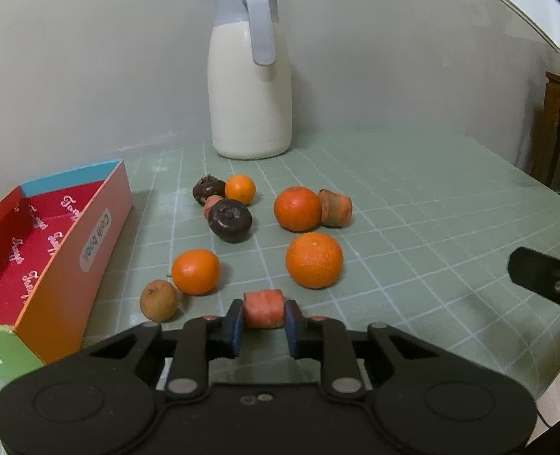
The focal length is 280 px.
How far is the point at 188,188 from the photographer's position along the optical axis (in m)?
0.32

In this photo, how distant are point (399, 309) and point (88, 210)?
0.23m

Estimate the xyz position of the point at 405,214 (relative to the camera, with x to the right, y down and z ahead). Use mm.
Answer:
(131, -14, 269)

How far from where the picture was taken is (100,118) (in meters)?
0.43

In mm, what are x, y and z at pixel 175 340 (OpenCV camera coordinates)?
(-36, 40, 87)

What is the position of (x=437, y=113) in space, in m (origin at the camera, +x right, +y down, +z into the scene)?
(0.409, -0.298, 0.591)

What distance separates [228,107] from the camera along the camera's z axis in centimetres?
35.8

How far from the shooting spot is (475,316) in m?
0.15

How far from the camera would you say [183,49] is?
16.03 inches

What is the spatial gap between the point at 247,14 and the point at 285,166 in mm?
222

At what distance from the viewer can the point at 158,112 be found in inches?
17.93

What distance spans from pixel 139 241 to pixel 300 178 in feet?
0.66

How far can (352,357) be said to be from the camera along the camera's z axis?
7.2 cm

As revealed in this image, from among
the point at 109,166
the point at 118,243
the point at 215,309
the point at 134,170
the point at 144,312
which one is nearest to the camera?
the point at 144,312

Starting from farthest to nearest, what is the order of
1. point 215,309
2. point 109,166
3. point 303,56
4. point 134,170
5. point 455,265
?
point 303,56, point 134,170, point 109,166, point 455,265, point 215,309

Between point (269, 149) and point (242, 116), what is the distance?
0.212 feet

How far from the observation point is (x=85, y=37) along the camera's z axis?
33.1 cm

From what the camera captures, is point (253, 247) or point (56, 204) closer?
point (253, 247)

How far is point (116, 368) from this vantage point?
5.8 cm

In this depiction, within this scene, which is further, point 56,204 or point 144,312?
point 56,204

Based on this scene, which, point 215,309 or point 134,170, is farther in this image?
point 134,170

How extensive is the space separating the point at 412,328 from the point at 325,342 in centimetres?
9.9

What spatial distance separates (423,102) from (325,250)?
60.6cm
